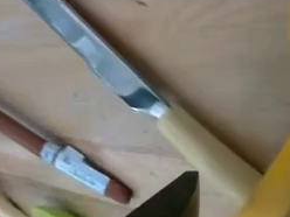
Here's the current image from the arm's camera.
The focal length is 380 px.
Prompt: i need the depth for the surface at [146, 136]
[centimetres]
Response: Roughly 15.4 centimetres.

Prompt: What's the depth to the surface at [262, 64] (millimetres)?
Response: Estimated at 93 millimetres.

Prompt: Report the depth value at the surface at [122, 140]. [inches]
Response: Its depth is about 6.6 inches.

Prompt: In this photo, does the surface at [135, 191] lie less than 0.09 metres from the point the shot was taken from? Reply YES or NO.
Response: NO.

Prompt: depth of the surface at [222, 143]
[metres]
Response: It's about 0.118 metres away.

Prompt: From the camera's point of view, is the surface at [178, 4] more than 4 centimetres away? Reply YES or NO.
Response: YES.

